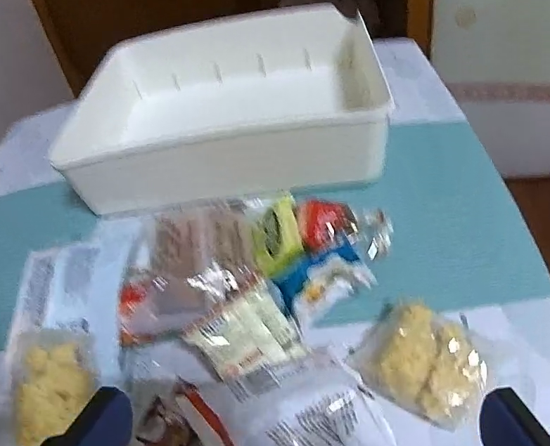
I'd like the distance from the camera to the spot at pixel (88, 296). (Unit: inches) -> 11.9 in.
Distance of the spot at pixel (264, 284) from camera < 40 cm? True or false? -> True.
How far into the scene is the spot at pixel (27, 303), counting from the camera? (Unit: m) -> 0.317 m.
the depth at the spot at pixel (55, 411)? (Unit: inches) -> 9.5 in.
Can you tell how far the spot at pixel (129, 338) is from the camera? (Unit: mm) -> 299 mm.
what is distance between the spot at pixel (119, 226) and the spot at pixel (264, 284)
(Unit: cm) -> 19.9 cm.
